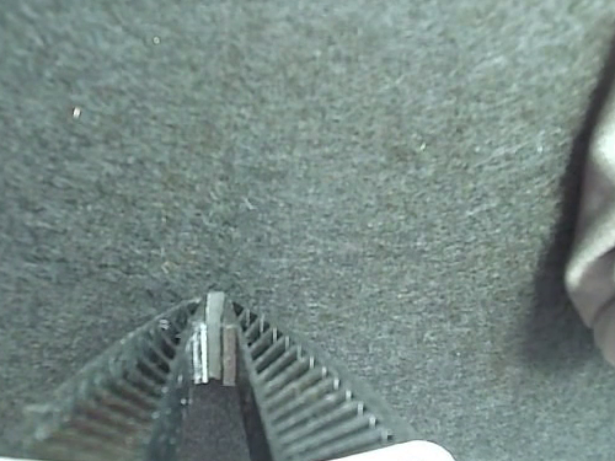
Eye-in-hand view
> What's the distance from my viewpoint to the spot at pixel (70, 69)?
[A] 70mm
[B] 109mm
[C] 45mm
[B]
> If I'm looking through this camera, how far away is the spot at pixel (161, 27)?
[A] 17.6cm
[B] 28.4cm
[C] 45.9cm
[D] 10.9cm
[D]
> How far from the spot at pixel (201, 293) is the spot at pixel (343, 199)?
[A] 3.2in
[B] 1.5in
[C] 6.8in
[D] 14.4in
[B]
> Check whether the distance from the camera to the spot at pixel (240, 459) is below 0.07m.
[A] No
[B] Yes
[A]
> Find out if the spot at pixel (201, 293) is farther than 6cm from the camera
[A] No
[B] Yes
[B]
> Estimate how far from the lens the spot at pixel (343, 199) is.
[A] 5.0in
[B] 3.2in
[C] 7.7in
[A]
